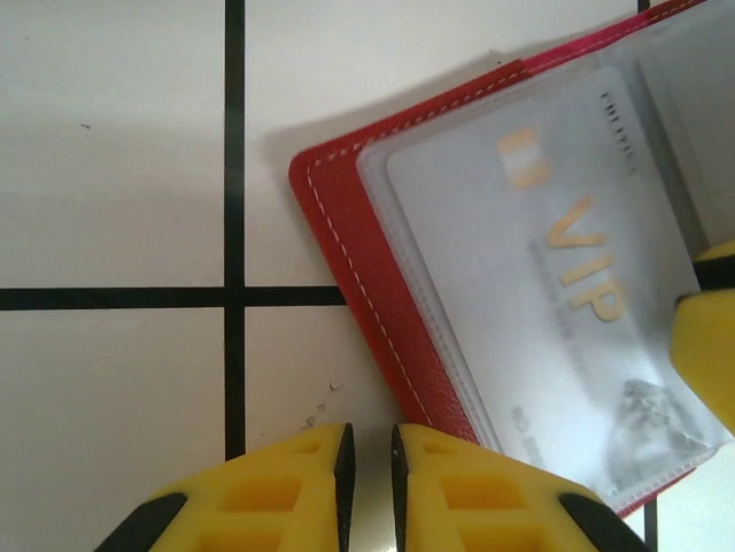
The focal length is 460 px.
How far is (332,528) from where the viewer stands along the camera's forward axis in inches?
2.70

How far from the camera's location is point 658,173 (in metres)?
0.098

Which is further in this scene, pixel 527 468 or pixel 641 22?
pixel 641 22

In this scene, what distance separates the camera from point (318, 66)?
0.309 ft

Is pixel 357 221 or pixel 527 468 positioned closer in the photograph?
pixel 527 468

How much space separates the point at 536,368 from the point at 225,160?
0.249 ft

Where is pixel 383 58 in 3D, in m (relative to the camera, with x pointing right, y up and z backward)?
(0.004, 0.048, -0.098)

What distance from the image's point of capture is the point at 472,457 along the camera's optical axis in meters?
0.074

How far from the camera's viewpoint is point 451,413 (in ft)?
0.310

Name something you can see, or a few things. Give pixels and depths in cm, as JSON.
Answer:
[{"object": "card holder", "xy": [368, 288], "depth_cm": 9.1}, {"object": "smooth white desk", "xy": [115, 150], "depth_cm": 8.5}]

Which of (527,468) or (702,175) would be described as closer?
(527,468)

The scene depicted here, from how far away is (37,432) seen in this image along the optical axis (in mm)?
81

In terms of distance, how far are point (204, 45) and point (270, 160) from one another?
2.6cm

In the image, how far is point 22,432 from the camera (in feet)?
0.264

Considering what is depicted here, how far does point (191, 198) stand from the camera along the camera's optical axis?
88 millimetres

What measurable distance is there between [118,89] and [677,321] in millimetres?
116

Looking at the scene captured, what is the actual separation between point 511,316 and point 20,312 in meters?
0.093

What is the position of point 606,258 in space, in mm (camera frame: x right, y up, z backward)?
(51, 4, -95)
